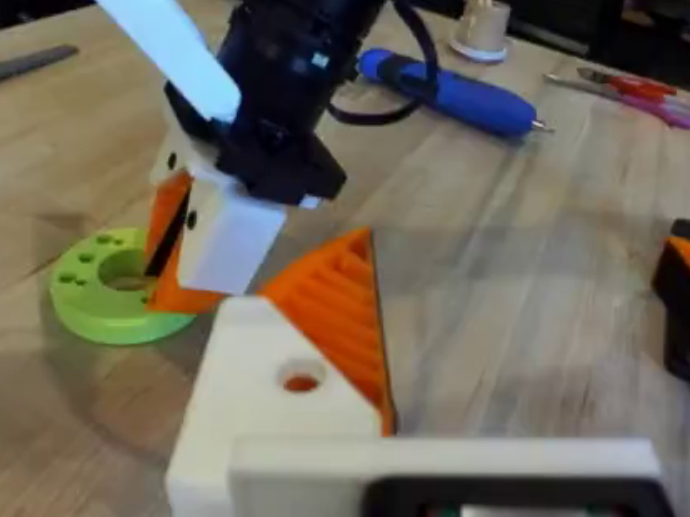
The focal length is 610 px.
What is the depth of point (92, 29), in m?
0.682
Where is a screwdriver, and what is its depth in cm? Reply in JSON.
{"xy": [474, 100], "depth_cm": 62.5}
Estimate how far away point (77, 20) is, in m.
0.698
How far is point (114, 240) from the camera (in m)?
0.383
